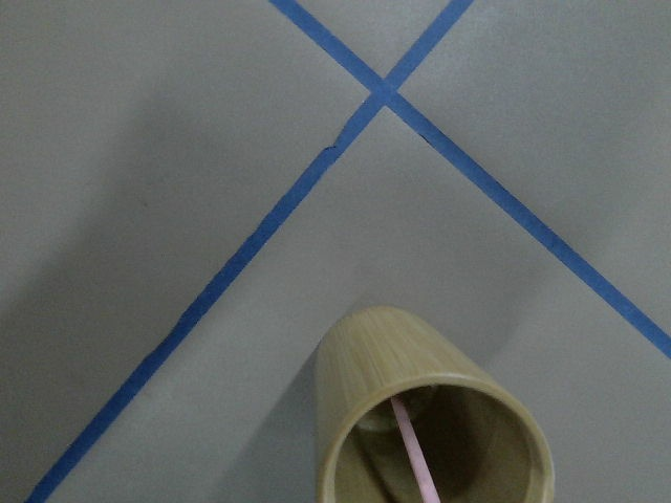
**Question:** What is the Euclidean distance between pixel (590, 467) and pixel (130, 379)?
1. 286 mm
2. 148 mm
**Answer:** 1. 286 mm

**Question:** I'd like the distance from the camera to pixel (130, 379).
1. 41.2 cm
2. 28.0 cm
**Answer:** 2. 28.0 cm

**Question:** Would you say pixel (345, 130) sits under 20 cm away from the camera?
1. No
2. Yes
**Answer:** 1. No

